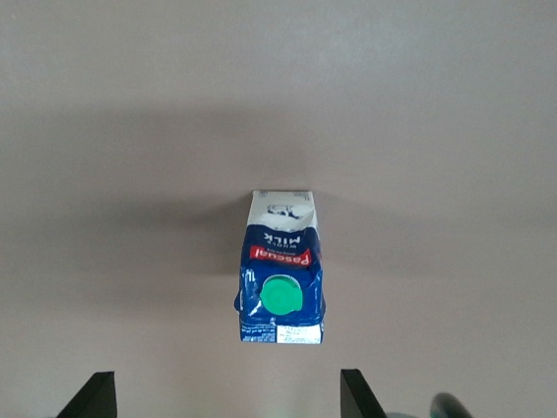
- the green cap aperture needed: 0.03 m
